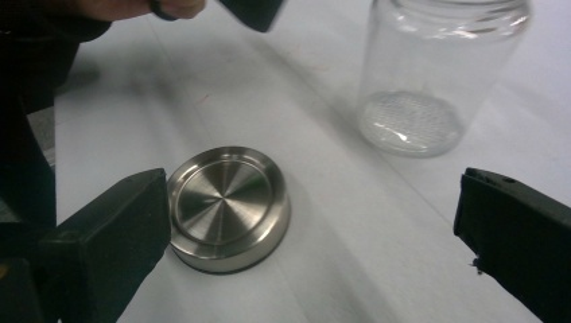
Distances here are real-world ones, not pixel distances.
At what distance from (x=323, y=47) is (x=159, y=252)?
25.1 centimetres

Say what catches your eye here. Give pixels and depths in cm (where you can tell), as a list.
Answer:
- lid (225, 205): 15.8 cm
- jar (438, 74)

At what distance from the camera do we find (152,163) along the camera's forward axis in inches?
8.03

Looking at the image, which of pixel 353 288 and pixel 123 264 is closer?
pixel 123 264

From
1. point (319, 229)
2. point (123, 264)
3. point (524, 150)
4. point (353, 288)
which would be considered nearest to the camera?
point (123, 264)

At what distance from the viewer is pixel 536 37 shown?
26.6cm

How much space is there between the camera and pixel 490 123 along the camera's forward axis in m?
0.204

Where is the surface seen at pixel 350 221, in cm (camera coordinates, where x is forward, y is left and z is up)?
(16.6, -3.7, -3.4)

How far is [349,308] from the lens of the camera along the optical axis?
137 millimetres

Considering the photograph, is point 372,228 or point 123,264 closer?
point 123,264

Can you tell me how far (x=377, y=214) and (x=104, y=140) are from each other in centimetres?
20.3

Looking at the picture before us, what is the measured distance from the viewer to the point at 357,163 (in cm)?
19.1

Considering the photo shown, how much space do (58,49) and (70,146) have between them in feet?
0.275

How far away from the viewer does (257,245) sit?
14.5cm

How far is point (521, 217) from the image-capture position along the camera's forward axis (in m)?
0.069

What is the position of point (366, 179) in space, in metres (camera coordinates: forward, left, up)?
(0.182, -0.051, -0.012)

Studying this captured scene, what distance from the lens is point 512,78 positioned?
0.233m

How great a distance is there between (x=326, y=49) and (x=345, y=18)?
0.065 meters
